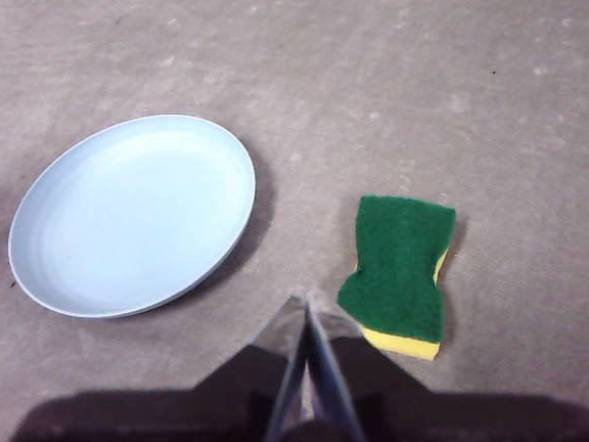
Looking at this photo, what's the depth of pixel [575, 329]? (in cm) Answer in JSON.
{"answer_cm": 29.0}
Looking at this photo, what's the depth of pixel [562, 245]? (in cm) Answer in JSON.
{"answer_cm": 32.4}
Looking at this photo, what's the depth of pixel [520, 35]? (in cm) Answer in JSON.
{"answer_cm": 46.0}
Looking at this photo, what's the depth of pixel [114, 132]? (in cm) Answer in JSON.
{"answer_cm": 43.8}
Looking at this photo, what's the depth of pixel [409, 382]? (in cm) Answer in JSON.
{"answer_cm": 8.4}
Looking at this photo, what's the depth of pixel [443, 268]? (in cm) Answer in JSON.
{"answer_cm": 32.9}
